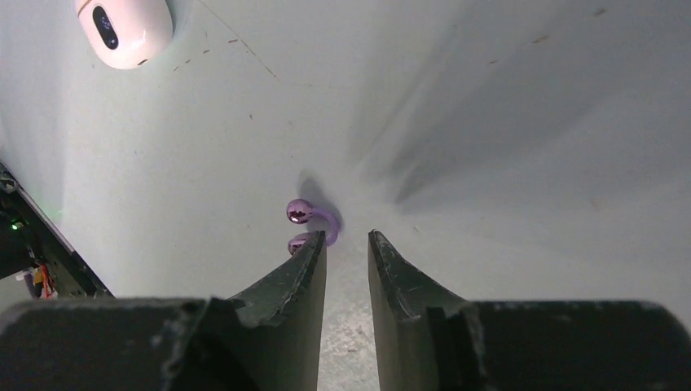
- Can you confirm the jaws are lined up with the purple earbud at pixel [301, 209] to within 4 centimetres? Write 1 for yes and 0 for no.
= 1
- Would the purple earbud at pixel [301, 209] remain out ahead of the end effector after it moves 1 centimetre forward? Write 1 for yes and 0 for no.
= 1
